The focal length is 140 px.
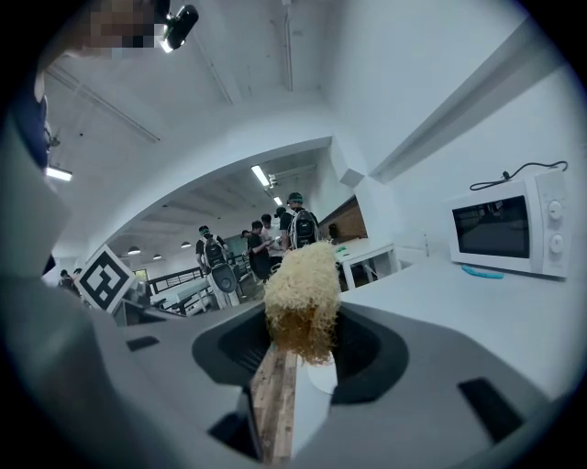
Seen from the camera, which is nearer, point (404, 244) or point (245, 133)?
point (404, 244)

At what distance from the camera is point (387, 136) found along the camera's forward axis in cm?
87.4

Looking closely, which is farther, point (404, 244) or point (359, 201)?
point (359, 201)

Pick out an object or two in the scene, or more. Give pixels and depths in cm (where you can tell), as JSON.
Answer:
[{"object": "plate", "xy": [323, 374]}, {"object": "brush", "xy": [302, 302], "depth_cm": 8.4}]

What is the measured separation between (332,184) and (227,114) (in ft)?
7.48

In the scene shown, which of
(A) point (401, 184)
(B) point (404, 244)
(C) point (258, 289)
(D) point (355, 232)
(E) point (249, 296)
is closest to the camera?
(B) point (404, 244)

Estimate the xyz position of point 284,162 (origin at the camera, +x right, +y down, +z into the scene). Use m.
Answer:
(-0.383, -2.027, 3.694)

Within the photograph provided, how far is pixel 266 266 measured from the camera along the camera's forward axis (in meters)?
2.54

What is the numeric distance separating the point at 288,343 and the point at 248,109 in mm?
2424

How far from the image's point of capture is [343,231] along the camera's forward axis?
10.931ft

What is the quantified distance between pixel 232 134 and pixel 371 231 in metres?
2.22

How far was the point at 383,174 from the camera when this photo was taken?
1281mm

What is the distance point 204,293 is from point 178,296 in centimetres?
185.1

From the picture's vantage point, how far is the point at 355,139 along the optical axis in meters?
1.34

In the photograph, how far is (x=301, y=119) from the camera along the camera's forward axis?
1.50 m

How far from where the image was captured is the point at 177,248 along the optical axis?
449.6 centimetres

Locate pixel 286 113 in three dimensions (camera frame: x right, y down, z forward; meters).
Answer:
(-0.155, -1.612, 1.504)

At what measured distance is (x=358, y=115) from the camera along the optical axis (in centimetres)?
110.1
